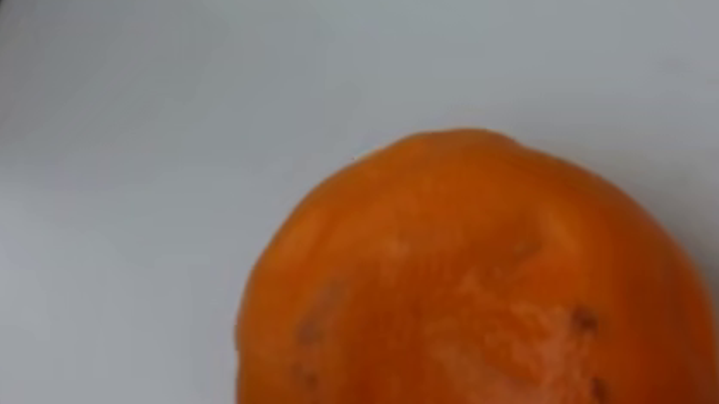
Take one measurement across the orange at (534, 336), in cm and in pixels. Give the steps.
True size: about 6.9 cm
Edges: (236, 336), (716, 336)
Apparent size = 716 - 236 = 480 px
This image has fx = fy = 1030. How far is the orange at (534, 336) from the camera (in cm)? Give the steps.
Distance = focal length * true size / apparent size = 1030 * 6.9 / 480 = 14.8 cm
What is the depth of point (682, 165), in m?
0.188
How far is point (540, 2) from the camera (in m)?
0.201
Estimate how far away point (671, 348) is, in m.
0.138
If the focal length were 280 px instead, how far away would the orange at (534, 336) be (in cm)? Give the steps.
Distance = focal length * true size / apparent size = 280 * 6.9 / 480 = 4.0 cm
